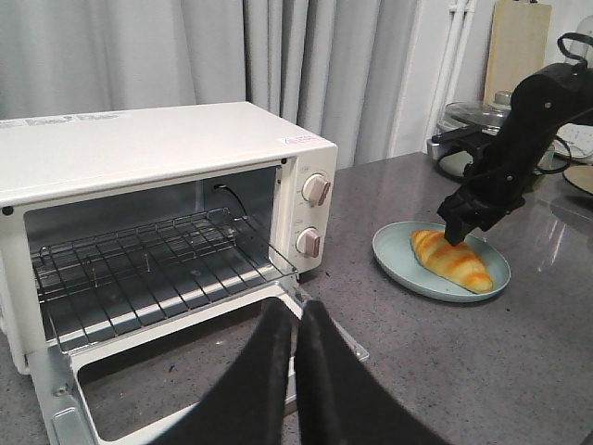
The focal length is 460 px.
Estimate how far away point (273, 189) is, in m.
0.55
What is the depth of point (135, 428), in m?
0.41
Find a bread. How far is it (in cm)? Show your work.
Location: (456, 263)
Endpoints: (412, 239), (490, 277)
Span in pixels = sqrt((490 - 412)^2 + (277 - 239)^2) = 87 px
True span: about 12.7 cm
Distance from the camera = focal length * true span / span in pixels = 460 * 12.7 / 87 = 67.1 cm
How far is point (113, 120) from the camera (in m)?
0.53
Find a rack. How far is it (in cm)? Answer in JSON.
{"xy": [107, 285], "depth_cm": 53.1}
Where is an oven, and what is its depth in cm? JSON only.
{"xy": [155, 224], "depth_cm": 64.4}
